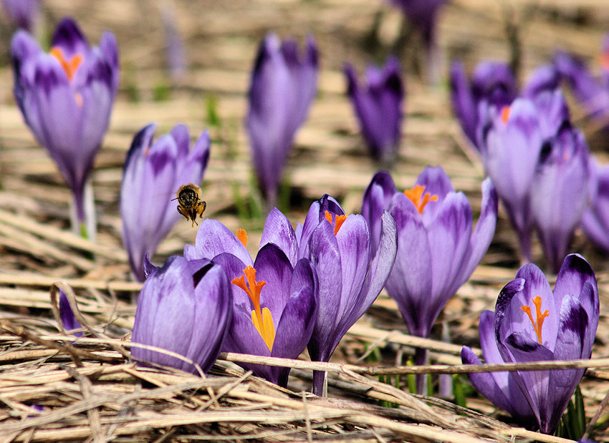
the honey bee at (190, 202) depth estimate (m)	0.305
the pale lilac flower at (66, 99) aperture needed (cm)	3.7
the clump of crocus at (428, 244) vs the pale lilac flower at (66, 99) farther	pale lilac flower
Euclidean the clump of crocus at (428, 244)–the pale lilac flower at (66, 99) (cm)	14.9
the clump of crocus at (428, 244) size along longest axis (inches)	2.6
